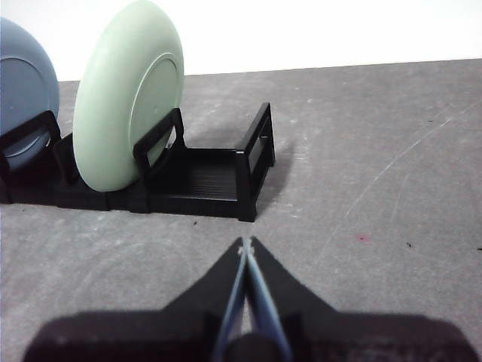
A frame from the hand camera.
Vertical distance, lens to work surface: 21.5 centimeters
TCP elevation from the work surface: 12.1 centimeters
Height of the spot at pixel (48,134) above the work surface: 4.4 centimeters
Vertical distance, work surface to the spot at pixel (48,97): 9.2 centimeters
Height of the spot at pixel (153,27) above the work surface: 17.3 centimeters
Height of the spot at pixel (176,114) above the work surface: 7.1 centimeters
